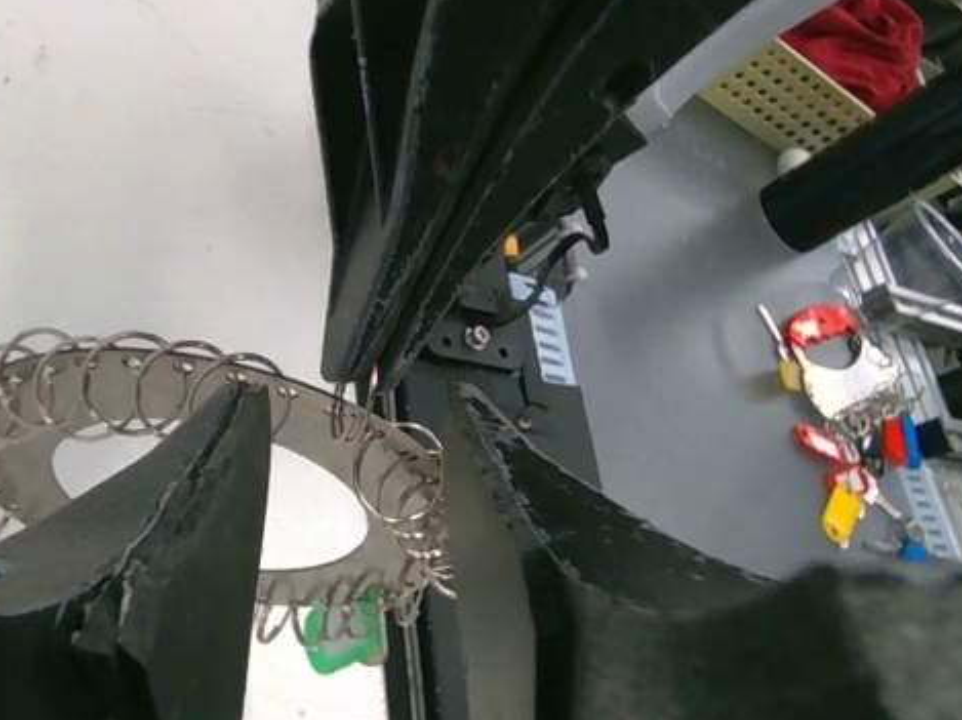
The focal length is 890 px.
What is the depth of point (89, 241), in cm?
41.3
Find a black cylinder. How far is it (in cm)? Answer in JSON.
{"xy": [917, 144], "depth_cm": 67.0}
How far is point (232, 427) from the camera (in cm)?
11.8
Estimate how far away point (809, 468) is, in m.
0.624
